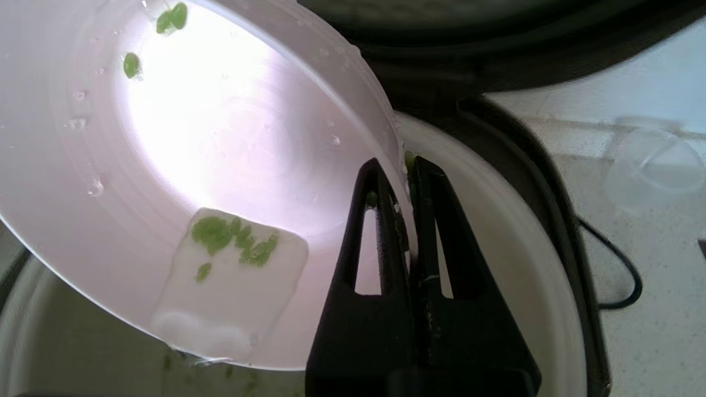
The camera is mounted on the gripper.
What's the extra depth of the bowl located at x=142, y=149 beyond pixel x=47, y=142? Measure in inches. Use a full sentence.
Subtracting the depth of pixel x=47, y=142 from that of the bowl located at x=142, y=149 gives 1 inch.

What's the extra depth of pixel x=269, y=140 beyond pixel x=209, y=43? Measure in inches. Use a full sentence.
Subtracting the depth of pixel x=209, y=43 from that of pixel x=269, y=140 gives 1 inch.

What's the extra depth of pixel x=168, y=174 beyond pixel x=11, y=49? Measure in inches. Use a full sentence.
Subtracting the depth of pixel x=11, y=49 from that of pixel x=168, y=174 gives 2 inches.

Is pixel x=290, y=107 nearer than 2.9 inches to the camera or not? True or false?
False.

